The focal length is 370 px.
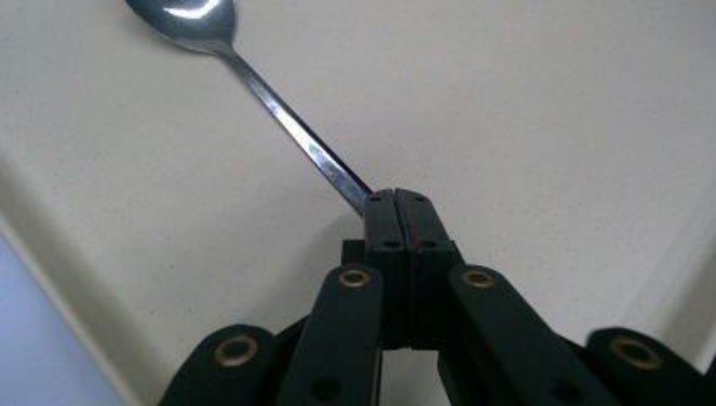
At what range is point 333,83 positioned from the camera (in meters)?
0.139

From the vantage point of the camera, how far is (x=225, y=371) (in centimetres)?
5.2

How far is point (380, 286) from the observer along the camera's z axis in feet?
0.227

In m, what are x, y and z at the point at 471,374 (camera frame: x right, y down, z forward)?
(0.020, 0.031, 0.066)

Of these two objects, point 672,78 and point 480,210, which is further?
point 672,78

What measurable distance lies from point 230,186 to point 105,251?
0.041 m

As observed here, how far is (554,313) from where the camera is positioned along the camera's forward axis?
0.377 feet

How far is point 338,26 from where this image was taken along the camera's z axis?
15.0cm

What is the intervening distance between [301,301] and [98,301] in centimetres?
5.6

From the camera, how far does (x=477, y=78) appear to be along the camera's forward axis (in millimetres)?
146

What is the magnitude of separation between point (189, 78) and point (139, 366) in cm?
9.7

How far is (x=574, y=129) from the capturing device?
141mm

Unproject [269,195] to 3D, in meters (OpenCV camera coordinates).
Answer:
(-0.029, -0.003, 0.121)

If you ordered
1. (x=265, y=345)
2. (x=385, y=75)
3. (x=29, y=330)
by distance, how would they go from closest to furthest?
1. (x=265, y=345)
2. (x=29, y=330)
3. (x=385, y=75)

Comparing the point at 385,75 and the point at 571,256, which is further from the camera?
the point at 385,75

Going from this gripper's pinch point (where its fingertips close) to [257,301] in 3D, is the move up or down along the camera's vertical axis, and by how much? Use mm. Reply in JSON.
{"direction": "down", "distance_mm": 22}

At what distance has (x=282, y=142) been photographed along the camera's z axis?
0.128 meters

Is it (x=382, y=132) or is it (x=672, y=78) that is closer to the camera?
(x=382, y=132)

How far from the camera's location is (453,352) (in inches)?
2.85

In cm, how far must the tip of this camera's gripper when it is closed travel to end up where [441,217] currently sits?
2.1

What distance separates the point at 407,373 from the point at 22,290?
111 millimetres

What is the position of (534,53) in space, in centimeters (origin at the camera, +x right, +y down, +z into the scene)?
(7.4, -6.3, 15.4)

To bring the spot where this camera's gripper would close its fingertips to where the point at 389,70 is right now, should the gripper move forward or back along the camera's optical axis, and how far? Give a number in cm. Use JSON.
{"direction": "forward", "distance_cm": 3.1}

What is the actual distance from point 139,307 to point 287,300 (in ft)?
0.138

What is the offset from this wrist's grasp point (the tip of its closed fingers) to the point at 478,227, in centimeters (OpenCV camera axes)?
(3.1, 0.1, 0.9)

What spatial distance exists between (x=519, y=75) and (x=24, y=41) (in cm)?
19.0

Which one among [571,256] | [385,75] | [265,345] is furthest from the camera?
[385,75]
